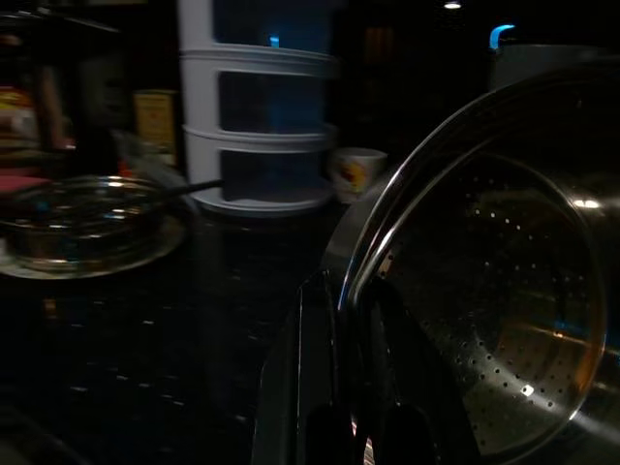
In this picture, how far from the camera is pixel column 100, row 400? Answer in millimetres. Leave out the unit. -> 237
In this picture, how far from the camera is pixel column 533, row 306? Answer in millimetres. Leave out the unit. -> 159
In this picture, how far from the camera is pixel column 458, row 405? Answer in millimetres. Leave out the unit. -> 68
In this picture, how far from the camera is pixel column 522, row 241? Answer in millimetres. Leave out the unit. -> 153
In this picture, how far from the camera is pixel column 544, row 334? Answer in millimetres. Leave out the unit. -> 160
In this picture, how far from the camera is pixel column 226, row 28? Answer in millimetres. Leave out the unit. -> 509
